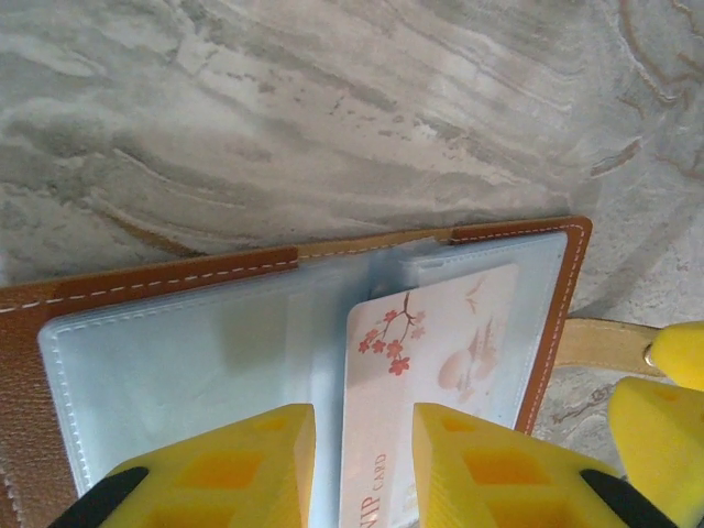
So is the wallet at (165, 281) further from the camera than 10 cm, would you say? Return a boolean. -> false
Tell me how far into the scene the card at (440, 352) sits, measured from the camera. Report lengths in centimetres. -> 11 cm
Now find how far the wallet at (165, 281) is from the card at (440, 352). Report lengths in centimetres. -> 7 cm
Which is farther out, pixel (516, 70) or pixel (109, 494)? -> pixel (516, 70)
